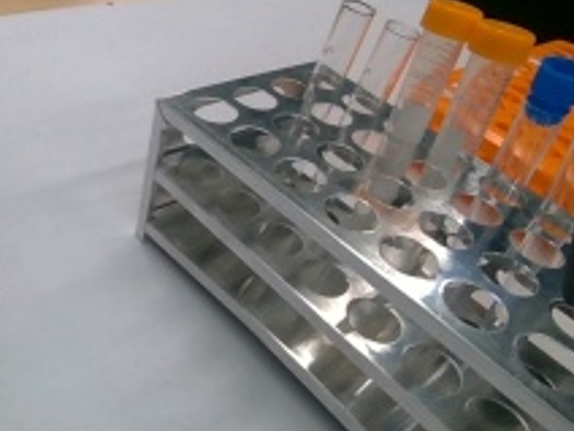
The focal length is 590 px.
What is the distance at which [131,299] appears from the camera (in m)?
0.234

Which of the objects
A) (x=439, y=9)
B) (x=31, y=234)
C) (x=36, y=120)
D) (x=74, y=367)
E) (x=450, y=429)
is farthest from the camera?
(x=36, y=120)

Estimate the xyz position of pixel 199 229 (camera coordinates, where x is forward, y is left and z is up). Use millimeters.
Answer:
(260, 40, -6)

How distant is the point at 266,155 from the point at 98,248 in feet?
0.302

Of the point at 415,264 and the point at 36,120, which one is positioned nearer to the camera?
the point at 415,264

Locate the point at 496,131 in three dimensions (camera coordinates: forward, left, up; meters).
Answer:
(0.344, -0.116, 0.048)

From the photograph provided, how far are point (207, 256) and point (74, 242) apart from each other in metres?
0.059

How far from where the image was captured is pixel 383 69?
9.76 inches

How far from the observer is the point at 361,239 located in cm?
18.7

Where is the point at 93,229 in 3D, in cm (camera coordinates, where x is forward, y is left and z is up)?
(25.9, 8.8, -0.6)

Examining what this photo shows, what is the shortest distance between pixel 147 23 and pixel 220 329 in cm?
30.7

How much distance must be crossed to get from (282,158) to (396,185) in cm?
4.2

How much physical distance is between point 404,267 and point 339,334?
3.2 centimetres

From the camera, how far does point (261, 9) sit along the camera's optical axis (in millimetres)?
541

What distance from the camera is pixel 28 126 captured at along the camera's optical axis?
1.001 feet

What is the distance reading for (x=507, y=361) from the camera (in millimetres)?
164

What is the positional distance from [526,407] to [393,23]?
6.08 inches

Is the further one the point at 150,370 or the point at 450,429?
the point at 150,370

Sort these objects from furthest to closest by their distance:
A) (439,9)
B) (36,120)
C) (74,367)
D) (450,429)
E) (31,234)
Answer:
(36,120) → (31,234) → (439,9) → (74,367) → (450,429)

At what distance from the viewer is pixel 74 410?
191mm

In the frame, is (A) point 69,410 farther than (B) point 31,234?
No

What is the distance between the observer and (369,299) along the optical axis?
8.12 inches

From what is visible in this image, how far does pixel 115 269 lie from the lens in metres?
0.244
